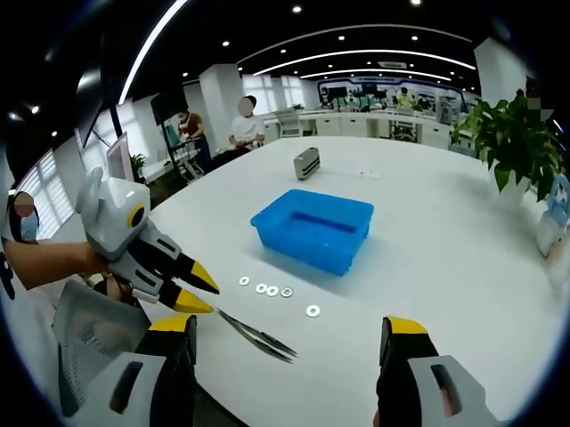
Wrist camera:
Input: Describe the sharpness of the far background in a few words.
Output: Somewhat blurry, with little fine detail.
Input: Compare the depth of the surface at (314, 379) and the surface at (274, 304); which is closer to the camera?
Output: The surface at (314, 379)
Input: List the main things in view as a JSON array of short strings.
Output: ["blue plastic container", "tweezers", "small ring-shaped pieces", "white table", "grey box-like object", "green leafy plant", "gripper jaws with yellow tips", "people", "ceiling lights"]
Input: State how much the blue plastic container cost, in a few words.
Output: Can't tell from the photo.
